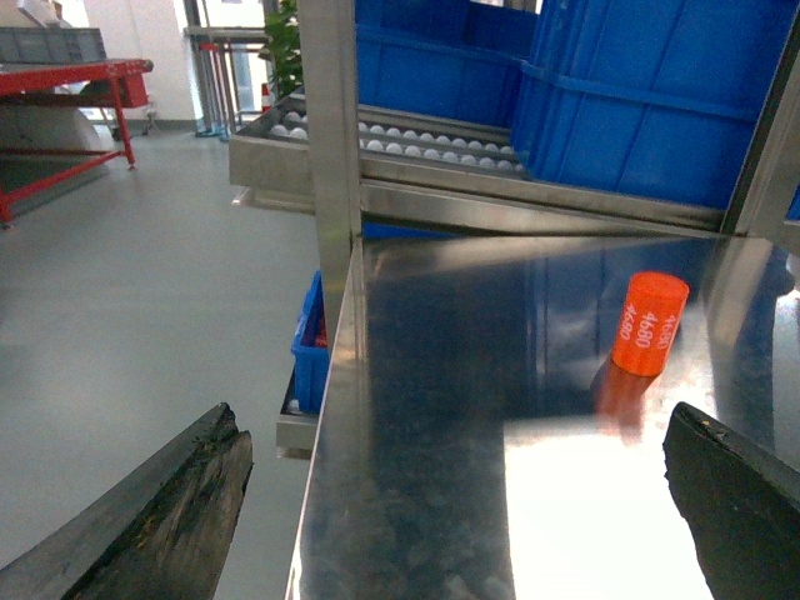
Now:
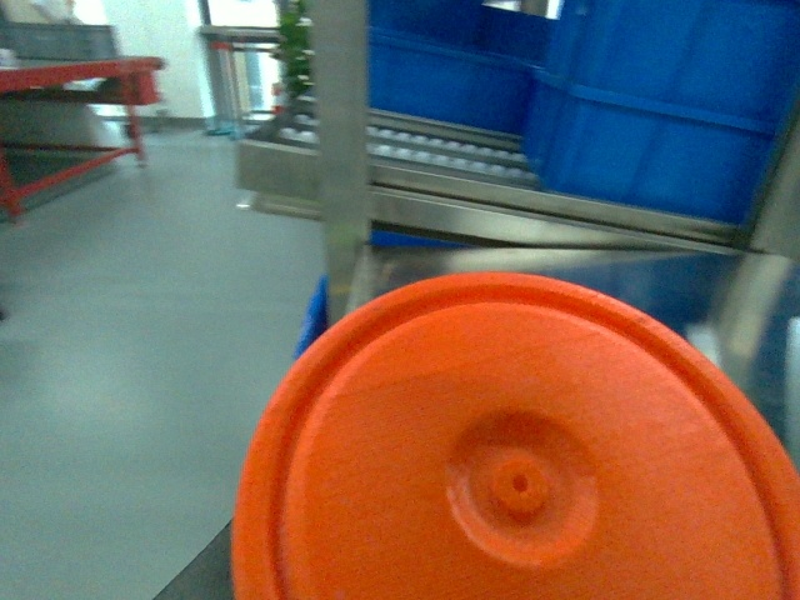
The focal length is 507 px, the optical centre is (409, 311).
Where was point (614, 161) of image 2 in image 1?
[600, 151]
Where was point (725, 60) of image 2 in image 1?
[705, 49]
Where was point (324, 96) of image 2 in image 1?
[313, 93]
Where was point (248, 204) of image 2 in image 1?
[240, 200]
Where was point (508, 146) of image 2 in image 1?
[496, 139]
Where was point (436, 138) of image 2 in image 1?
[426, 132]
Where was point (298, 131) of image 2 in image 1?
[289, 128]
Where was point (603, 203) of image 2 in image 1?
[590, 191]
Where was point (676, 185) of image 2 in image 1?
[661, 173]
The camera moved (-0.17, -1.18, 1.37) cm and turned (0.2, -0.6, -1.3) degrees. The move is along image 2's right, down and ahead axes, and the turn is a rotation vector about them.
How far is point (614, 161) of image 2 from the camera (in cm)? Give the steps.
Same point in image 1: (600, 151)
Lens distortion: small
Corrected for the turn = (600, 151) rotated by (-0.2, 0.6, 1.3) degrees = (609, 157)
Disparity in x = 609 - 614 = -5 px, too small to triangulate
Depth by eye ≈ 77.1 cm
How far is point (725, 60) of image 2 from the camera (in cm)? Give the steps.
Same point in image 1: (705, 49)
Lens distortion: small
Corrected for the turn = (705, 49) rotated by (-0.2, 0.6, 1.3) degrees = (718, 56)
Disparity in x = 718 - 725 = -7 px, too small to triangulate
Depth by eye ≈ 69.1 cm
